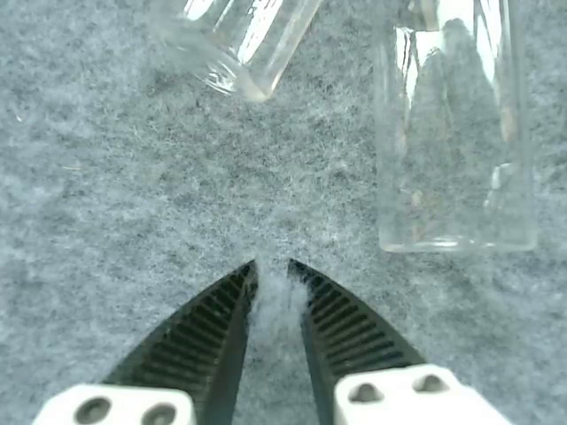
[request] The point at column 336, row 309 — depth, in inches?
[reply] 4 in
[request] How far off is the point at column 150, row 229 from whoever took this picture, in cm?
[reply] 13 cm
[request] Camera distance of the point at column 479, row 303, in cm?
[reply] 13 cm
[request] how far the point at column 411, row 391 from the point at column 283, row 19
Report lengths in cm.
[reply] 12 cm
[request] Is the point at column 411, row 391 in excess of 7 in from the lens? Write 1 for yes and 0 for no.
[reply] 0
